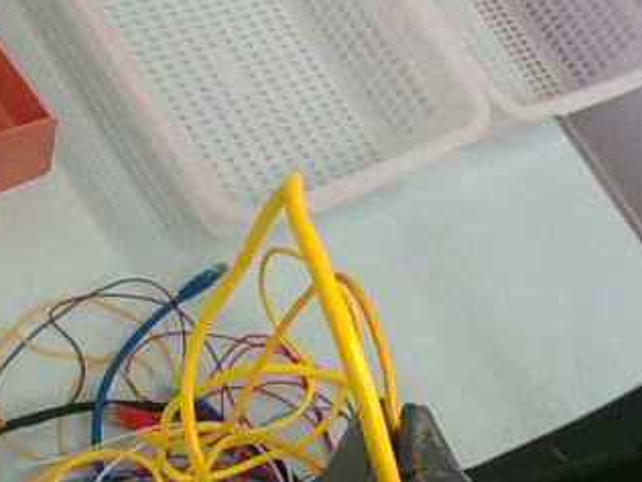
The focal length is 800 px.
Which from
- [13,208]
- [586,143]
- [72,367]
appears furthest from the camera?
[586,143]

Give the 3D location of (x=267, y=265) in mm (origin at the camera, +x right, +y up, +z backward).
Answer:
(-40, -20, -617)

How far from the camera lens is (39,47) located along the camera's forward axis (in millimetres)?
653

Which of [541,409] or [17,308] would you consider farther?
[541,409]

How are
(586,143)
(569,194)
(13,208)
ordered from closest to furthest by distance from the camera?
(13,208)
(569,194)
(586,143)

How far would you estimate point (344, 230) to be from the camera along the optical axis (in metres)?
0.668

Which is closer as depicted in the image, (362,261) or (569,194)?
(362,261)

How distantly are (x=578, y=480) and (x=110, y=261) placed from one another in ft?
1.454

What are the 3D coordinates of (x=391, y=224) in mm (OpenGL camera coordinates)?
(61, 13, -687)

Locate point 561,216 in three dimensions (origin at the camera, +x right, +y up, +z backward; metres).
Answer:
(0.235, 0.024, -0.763)

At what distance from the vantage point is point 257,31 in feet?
2.399

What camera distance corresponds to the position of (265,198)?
25.60 inches

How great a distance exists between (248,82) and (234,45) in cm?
3.8

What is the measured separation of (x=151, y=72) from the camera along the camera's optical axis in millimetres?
672

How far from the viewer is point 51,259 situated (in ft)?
1.875

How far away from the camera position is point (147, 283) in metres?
0.587

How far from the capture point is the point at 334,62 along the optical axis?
737mm

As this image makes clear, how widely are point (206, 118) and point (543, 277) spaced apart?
12.91 inches

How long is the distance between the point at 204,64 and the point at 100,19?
0.487 ft

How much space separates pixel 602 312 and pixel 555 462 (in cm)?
55.8

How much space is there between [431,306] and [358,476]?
0.567 metres

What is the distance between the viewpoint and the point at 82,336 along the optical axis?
0.552 meters

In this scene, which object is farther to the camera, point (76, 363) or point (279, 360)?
point (279, 360)
